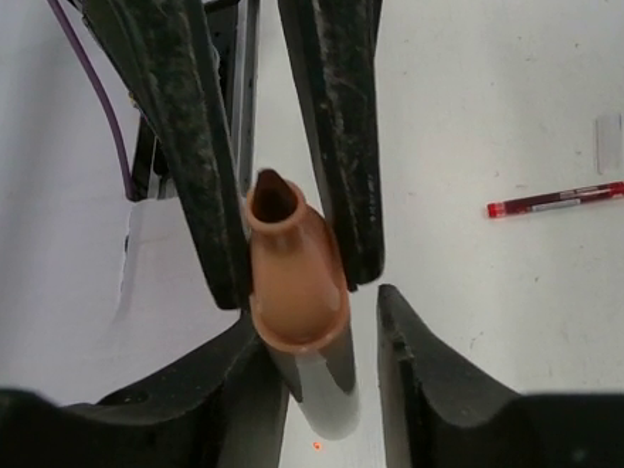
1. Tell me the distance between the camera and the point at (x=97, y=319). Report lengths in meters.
0.460 m.
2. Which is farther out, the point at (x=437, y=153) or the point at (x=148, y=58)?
The point at (x=437, y=153).
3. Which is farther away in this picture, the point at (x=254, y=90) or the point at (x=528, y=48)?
The point at (x=254, y=90).
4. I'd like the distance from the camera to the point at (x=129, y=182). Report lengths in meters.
0.506 m.
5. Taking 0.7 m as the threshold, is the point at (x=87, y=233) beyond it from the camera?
No.
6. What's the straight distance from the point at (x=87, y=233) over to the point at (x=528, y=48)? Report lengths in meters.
0.401 m.
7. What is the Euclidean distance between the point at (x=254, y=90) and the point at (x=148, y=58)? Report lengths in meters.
0.448 m.
